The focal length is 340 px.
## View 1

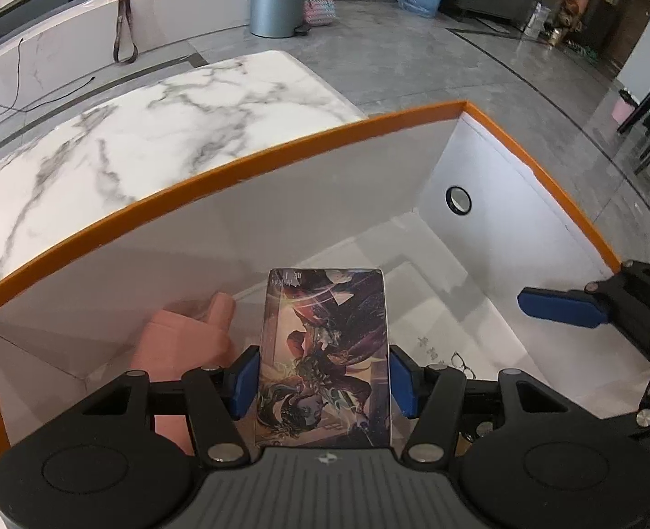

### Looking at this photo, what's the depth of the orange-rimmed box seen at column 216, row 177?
5 inches

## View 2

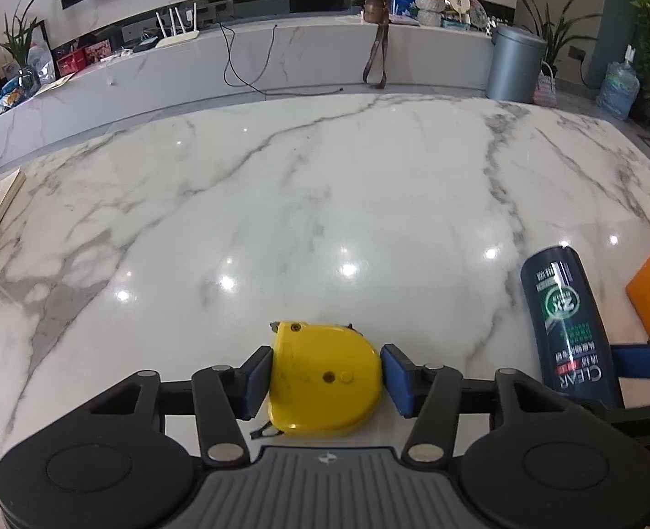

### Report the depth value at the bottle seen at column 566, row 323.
5 inches

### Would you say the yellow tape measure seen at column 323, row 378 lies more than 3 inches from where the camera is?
Yes

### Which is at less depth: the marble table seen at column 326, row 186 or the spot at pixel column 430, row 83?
The marble table seen at column 326, row 186

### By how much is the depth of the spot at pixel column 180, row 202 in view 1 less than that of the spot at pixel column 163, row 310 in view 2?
2 inches

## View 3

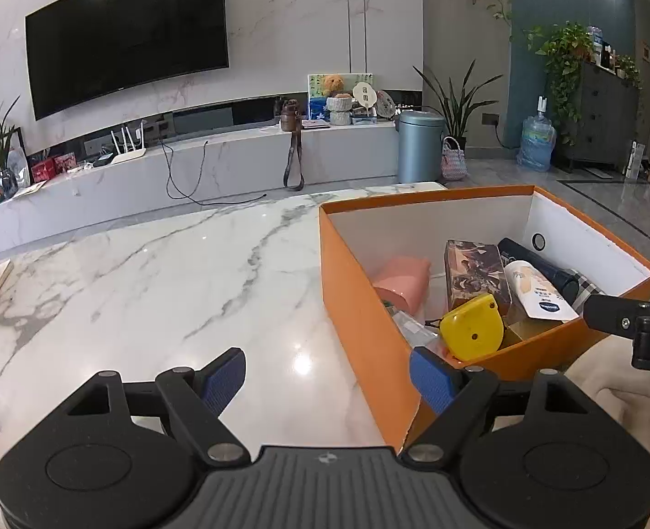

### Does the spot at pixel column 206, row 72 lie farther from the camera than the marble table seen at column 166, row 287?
Yes

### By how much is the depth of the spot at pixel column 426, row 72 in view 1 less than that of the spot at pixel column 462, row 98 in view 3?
20 inches

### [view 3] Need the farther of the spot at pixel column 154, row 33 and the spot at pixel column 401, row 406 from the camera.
The spot at pixel column 154, row 33

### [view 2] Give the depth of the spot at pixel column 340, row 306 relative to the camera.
7 inches

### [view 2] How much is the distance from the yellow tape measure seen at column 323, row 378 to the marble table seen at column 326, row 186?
6 inches

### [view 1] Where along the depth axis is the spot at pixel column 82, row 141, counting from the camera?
11 inches

